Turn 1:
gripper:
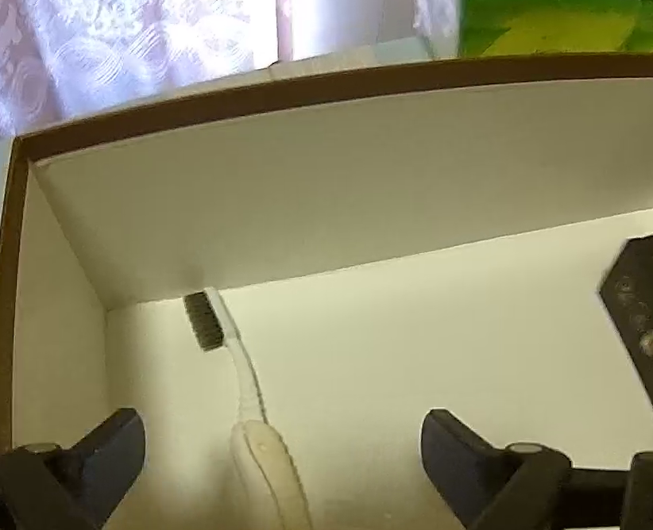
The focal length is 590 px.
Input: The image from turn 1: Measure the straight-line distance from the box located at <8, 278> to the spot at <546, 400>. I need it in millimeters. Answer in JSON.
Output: {"result_mm": 225}
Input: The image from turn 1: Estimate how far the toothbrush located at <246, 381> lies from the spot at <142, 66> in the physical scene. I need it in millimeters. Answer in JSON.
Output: {"result_mm": 1131}
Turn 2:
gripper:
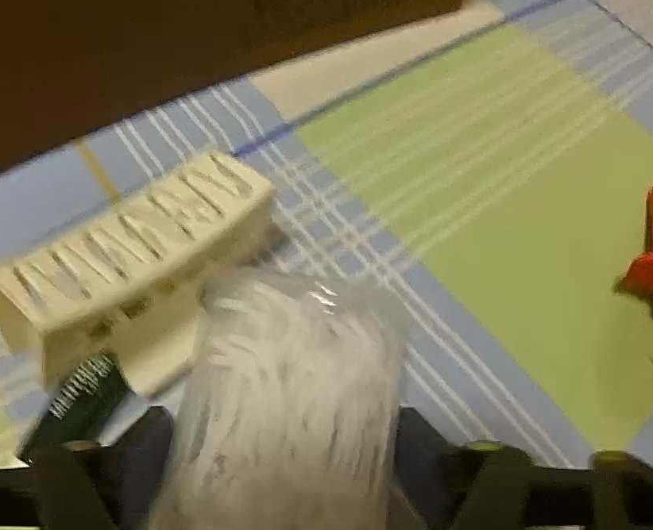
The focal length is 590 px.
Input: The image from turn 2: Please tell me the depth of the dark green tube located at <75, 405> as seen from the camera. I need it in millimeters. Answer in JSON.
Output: {"result_mm": 157}
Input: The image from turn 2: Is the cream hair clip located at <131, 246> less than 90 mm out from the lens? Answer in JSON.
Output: {"result": false}
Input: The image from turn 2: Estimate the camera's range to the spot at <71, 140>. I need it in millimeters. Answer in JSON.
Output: {"result_mm": 218}
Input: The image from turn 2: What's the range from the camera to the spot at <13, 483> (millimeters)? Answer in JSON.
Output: {"result_mm": 82}
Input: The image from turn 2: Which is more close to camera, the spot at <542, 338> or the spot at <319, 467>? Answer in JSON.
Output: {"result": "spot at <319, 467>"}
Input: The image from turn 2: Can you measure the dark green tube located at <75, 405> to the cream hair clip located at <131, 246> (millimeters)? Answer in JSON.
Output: {"result_mm": 51}
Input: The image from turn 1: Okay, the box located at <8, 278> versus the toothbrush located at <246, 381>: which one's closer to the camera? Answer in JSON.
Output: {"result": "box"}
